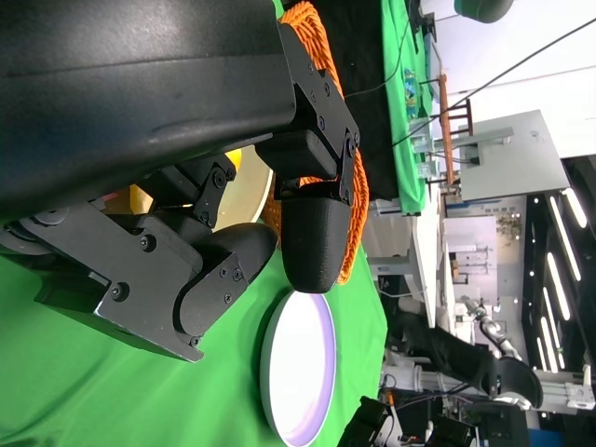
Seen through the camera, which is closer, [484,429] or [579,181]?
[484,429]

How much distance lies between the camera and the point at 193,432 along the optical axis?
314mm

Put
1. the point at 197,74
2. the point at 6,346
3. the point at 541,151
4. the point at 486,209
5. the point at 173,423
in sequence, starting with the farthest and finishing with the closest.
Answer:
the point at 486,209, the point at 541,151, the point at 173,423, the point at 6,346, the point at 197,74

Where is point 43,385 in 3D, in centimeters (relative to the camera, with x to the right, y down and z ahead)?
(-15.2, 9.3, 20.9)

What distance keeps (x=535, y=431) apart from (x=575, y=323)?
4.573 ft

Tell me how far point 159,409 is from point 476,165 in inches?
58.22

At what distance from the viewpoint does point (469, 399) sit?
9.098 ft

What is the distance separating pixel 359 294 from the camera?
0.757 meters

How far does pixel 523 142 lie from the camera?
4.738ft

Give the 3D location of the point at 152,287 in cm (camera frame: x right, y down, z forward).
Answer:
(-3.6, 1.5, 8.5)

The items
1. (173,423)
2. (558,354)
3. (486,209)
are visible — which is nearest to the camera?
(173,423)

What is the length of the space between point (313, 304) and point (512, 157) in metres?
1.249

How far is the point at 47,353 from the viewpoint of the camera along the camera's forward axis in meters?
0.212

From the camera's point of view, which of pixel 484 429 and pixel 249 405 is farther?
pixel 484 429

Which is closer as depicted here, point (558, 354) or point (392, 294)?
point (392, 294)

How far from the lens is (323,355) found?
0.547 metres

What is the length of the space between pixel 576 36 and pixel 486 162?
843 millimetres

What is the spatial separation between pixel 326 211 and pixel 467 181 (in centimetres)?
144.7

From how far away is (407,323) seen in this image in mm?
2049

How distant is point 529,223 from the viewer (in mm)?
5201

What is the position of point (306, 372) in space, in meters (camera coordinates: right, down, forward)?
(0.003, 0.206, 0.505)

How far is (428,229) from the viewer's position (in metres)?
1.605

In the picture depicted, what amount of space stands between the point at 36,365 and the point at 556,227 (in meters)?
5.778
